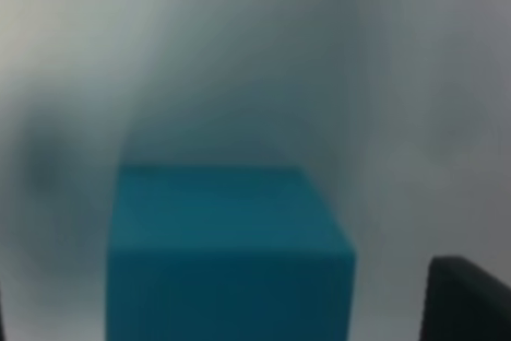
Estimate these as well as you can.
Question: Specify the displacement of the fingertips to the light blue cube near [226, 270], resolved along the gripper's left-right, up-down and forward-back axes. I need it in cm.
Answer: 0.3 cm to the right, 1.3 cm up, 0.9 cm back.

